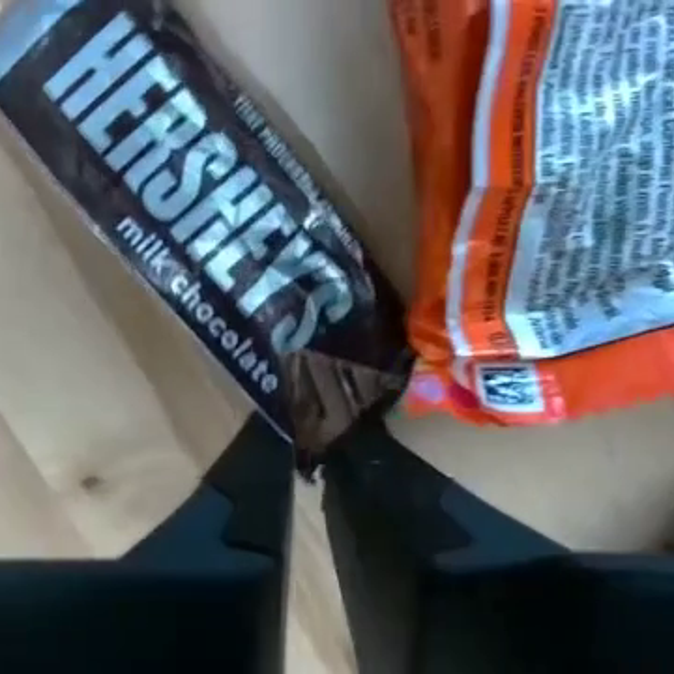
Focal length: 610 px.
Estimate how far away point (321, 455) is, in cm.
9.4
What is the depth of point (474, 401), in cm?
8.2
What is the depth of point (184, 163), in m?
0.082
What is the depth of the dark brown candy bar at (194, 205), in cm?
8.4
